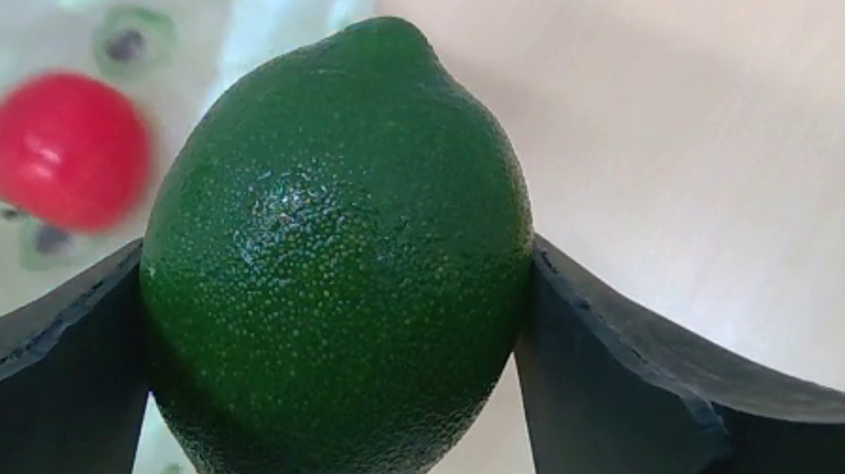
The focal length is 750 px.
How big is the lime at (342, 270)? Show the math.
Physical span ≈ 7.3 cm
Edges: (155, 395), (514, 156)
Span in pixels = √((514 - 155)² + (395 - 156)²) = 431 px
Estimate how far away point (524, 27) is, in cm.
36.1
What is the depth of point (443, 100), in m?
0.125
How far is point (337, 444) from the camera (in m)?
0.114
